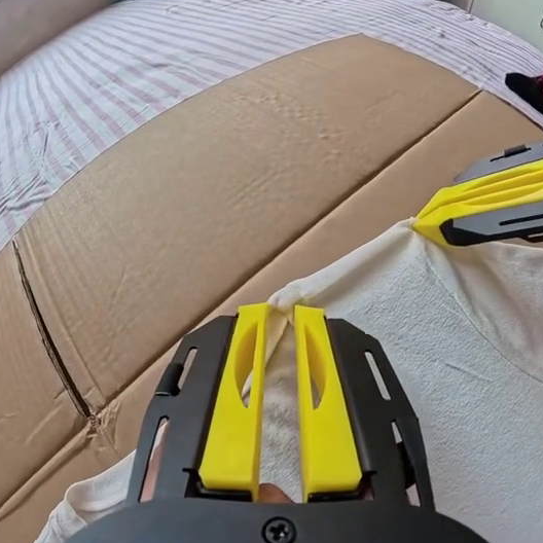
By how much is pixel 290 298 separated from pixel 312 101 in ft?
1.098

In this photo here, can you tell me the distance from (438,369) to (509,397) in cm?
8.6

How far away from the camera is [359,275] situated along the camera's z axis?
10.36 inches

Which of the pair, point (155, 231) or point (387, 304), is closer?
point (387, 304)

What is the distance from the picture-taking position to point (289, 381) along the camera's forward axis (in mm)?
229

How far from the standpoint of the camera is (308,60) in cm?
48.3

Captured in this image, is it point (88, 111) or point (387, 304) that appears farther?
point (88, 111)

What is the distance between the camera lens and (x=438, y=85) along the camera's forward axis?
1.469ft

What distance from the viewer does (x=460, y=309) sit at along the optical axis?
0.243 m

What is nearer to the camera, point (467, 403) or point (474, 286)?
point (467, 403)

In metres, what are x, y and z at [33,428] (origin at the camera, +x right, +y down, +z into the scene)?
(-0.265, 0.163, 0.221)

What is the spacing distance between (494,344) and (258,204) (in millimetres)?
288

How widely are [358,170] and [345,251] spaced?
0.401 feet

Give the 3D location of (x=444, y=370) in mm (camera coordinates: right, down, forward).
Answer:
(155, 84, 220)

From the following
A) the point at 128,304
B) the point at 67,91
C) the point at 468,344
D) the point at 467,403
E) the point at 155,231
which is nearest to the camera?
the point at 467,403

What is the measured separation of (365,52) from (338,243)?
502 mm

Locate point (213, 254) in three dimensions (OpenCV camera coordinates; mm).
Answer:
(-60, -18, 299)

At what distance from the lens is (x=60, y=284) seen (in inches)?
11.68

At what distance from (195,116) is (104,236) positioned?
231 millimetres

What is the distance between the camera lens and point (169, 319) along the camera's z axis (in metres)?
0.270

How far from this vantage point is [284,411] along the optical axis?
0.716ft

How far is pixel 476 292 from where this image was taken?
249mm

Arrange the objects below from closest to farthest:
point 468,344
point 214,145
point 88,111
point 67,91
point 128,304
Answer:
point 468,344 → point 128,304 → point 214,145 → point 88,111 → point 67,91
